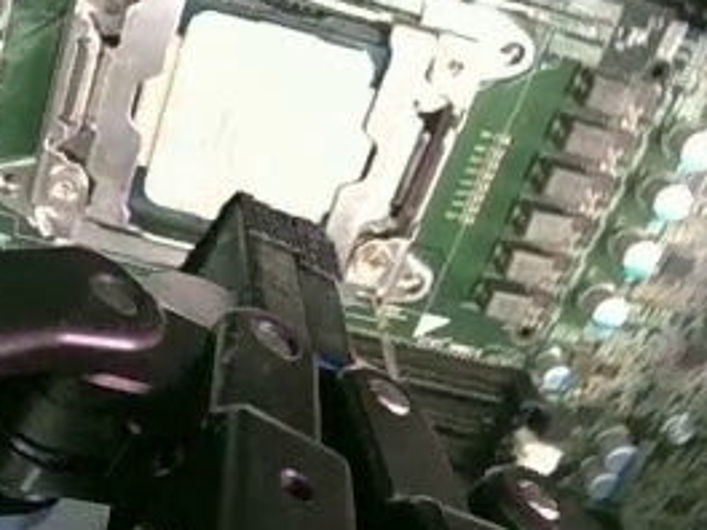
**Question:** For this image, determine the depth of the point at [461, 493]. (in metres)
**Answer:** The point at [461, 493] sits about 0.119 metres away.

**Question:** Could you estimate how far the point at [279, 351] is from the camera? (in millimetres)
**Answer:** 124 millimetres from the camera.

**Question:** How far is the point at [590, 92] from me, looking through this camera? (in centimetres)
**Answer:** Estimated at 23.1 centimetres.

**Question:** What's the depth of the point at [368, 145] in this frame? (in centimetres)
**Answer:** The depth is 22.8 centimetres.

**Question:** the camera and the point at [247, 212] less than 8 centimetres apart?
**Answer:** No.

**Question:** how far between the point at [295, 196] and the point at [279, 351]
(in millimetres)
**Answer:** About 109 millimetres.

